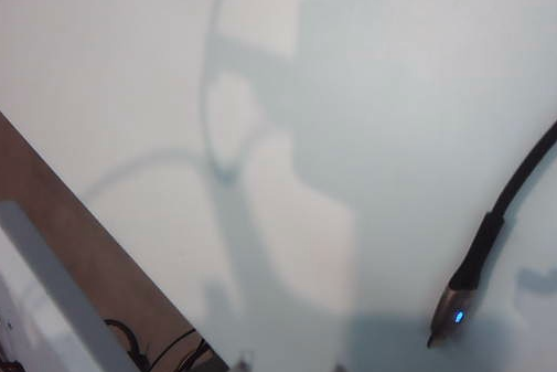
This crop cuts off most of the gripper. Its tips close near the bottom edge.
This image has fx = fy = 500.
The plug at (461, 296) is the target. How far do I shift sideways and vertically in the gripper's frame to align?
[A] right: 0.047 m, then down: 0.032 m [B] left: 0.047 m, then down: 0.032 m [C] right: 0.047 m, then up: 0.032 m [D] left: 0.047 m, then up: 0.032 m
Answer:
A
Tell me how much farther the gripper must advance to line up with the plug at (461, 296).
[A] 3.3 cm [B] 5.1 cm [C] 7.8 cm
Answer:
B
